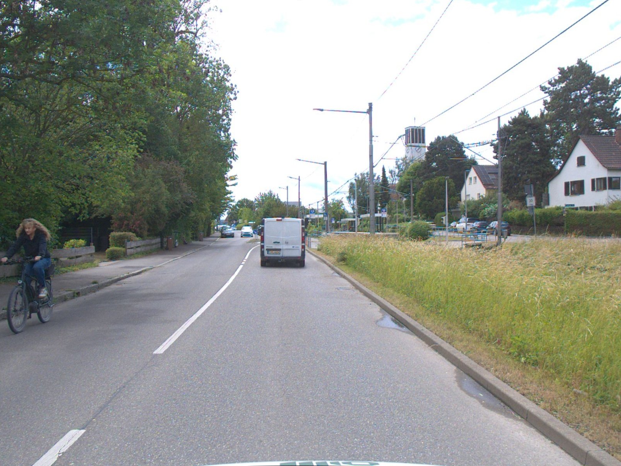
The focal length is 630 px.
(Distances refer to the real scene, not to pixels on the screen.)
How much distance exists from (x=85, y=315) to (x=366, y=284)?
24.4 feet

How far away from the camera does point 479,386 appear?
20.6 ft

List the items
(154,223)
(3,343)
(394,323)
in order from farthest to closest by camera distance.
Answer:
1. (154,223)
2. (394,323)
3. (3,343)

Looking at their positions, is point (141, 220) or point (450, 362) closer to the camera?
point (450, 362)

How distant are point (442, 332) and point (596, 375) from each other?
3147 mm

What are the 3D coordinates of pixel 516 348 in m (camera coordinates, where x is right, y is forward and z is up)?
(2.31, 7.07, -1.22)

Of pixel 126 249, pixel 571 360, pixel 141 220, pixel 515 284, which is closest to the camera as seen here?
pixel 571 360

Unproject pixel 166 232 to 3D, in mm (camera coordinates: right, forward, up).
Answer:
(-10315, 44640, 34)

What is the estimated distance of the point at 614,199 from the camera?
6429cm

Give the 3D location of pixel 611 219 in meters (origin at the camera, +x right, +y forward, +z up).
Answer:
(27.44, 57.69, 1.18)

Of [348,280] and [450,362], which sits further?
[348,280]

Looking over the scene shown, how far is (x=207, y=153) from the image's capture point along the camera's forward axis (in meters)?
48.8

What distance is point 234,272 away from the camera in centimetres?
2154

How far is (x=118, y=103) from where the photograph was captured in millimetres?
16046

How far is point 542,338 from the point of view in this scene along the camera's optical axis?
701 cm

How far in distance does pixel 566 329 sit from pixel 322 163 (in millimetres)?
69092

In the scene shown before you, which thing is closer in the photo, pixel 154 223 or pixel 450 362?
pixel 450 362

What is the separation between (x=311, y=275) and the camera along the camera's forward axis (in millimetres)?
20779

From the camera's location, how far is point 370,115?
1599 inches

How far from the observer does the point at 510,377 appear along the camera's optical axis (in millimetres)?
6263

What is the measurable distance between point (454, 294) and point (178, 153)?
124 ft

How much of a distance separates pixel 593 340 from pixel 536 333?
44.3 inches

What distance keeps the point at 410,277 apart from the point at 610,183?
189 feet
